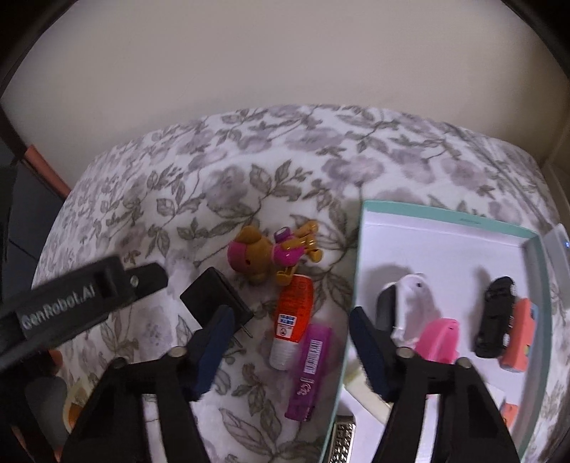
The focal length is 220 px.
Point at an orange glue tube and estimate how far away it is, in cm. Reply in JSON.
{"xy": [294, 309], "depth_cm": 16.2}
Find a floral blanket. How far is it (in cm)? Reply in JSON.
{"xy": [169, 196], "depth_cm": 27.8}
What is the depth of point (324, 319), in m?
0.172
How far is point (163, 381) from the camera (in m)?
0.054
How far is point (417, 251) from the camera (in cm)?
17.8
